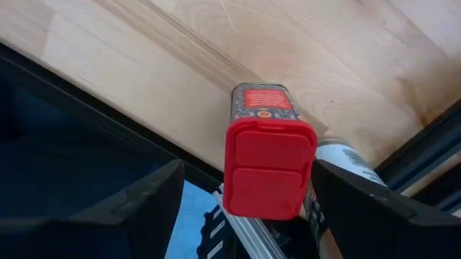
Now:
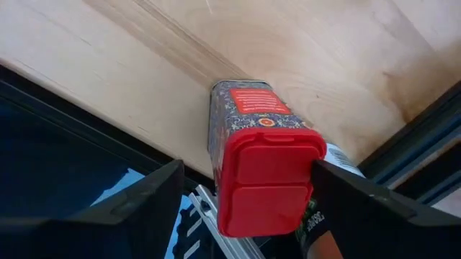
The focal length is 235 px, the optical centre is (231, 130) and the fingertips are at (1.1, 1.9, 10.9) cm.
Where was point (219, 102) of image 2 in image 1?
[234, 101]
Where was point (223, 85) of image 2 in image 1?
[241, 86]
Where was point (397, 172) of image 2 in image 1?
[417, 174]
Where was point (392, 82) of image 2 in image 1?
[407, 86]
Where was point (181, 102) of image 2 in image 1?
[205, 106]
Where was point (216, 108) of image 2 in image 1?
[233, 108]
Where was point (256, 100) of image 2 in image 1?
[264, 98]
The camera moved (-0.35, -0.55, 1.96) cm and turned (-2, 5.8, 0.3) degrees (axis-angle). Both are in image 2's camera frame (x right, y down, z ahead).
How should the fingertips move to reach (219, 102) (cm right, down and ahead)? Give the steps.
Same point in image 1: (234, 101)
Lens distortion: small
With the camera's turn undone = (234, 101) rotated by (2, -5.8, -0.3) degrees = (210, 93)
Parallax in x = 210 - 219 = -9 px, too small to triangulate
Estimated depth ≈ 15.0 cm
Right of the camera = (x - centre x) · depth / focal length = (219 - 231) · 15.0 / 235 = -0.8 cm
Down from the camera = (y - centre y) · depth / focal length = (102 - 130) · 15.0 / 235 = -1.8 cm
From the fingertips = (right, down, depth) - fingertips = (-0.8, -1.8, 15.0) - (1.1, 1.9, 10.9) = (-1.9, -3.7, 4.1) cm
Between the fingers? no
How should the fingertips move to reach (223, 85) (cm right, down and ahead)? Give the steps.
Same point in image 1: (241, 86)
Lens distortion: small
With the camera's turn undone = (241, 86) rotated by (2, -5.8, -0.3) degrees = (217, 77)
Parallax in y = 77 - 85 = -8 px, too small to triangulate
Estimated depth ≈ 17.2 cm
Right of the camera = (x - centre x) · depth / focal length = (223 - 231) · 17.2 / 235 = -0.6 cm
Down from the camera = (y - centre y) · depth / focal length = (85 - 130) · 17.2 / 235 = -3.3 cm
From the fingertips = (right, down, depth) - fingertips = (-0.6, -3.3, 17.2) - (1.1, 1.9, 10.9) = (-1.7, -5.2, 6.3) cm
Between the fingers? no
